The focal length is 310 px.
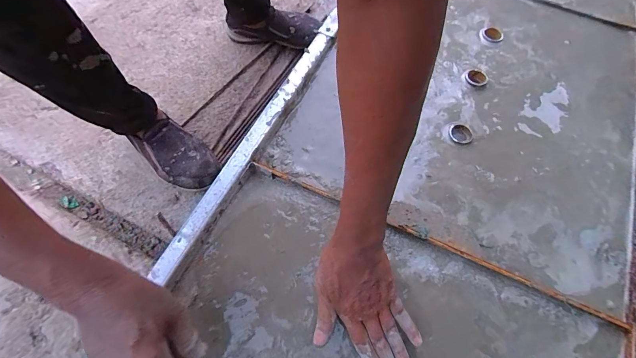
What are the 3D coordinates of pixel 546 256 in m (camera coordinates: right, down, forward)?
(0.351, 0.119, 0.469)

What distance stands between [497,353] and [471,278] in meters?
0.098

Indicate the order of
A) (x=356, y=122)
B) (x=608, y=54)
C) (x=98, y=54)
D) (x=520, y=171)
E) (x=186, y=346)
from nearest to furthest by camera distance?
(x=356, y=122) → (x=186, y=346) → (x=98, y=54) → (x=520, y=171) → (x=608, y=54)

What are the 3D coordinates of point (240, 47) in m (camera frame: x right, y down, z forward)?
(-0.209, -0.353, 0.851)

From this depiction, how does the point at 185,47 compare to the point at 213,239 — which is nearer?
the point at 213,239

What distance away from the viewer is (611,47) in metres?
0.663

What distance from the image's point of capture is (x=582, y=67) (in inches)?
24.78

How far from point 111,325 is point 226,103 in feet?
1.895

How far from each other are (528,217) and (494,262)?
3.79 inches

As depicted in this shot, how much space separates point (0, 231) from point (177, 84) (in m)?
0.607

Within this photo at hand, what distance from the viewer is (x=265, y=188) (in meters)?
0.500

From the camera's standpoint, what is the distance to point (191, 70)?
81.1 cm

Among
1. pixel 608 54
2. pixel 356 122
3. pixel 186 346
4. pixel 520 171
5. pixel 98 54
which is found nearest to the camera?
pixel 356 122

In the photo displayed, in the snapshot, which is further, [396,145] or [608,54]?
[608,54]

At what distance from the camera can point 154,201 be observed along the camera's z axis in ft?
2.173

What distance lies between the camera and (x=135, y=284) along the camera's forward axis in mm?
304

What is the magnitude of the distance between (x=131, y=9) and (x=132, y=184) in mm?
562

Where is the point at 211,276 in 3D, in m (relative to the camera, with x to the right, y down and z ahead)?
(-0.148, 0.136, 0.438)

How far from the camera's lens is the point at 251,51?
845mm

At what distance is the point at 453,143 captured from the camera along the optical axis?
1.783 ft

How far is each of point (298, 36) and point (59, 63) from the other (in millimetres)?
527

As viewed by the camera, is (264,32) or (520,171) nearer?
(520,171)

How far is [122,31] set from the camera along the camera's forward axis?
0.863 meters
